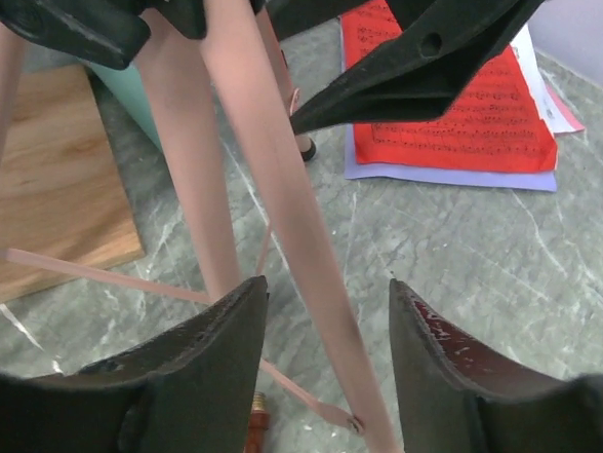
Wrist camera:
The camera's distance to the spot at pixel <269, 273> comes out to 35.1 cm.
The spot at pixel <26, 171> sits 37.6 cm from the camera.
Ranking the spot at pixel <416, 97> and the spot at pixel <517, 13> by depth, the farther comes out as the spot at pixel <416, 97>.
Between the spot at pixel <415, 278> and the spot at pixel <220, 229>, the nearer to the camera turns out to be the spot at pixel <220, 229>.
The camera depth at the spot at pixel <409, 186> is 40.5 cm.
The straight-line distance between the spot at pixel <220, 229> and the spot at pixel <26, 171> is 26.1 cm.
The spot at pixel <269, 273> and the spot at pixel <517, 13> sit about 25.2 cm from each other.
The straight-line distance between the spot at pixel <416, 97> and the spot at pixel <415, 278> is 18.4 cm.
